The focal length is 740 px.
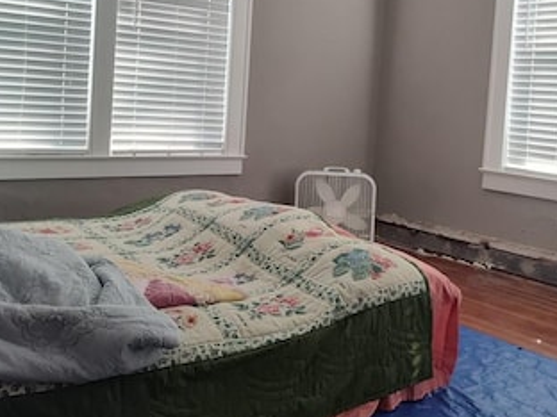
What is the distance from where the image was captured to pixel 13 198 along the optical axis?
3.75m

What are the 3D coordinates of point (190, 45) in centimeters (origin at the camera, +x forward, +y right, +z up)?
(418, -50, 93)

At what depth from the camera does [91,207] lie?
4.01 m

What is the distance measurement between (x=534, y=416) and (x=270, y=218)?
3.81 ft

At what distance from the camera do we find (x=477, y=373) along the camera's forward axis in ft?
9.35

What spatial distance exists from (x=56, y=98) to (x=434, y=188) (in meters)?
2.39

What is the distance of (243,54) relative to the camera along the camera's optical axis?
4.37m

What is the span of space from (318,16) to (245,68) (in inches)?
25.8

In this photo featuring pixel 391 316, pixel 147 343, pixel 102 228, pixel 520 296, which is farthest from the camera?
pixel 520 296

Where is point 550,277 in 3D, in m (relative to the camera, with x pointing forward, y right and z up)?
(4.16, 1.53, -0.38)

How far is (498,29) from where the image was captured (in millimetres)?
4316

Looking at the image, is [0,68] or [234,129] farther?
[234,129]

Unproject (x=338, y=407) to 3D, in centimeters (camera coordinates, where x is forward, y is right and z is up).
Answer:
(235, 19, -61)

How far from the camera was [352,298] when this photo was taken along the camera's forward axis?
2.40 metres

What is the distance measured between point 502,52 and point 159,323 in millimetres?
3121

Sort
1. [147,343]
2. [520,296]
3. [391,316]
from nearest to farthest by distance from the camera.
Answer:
[147,343]
[391,316]
[520,296]

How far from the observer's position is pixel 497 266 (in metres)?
4.44

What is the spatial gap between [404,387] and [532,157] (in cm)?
219

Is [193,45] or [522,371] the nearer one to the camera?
[522,371]

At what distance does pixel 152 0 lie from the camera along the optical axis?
400cm

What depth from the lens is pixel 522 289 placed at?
4048 mm

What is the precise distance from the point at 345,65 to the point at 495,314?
2029mm

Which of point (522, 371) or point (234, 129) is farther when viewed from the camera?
point (234, 129)
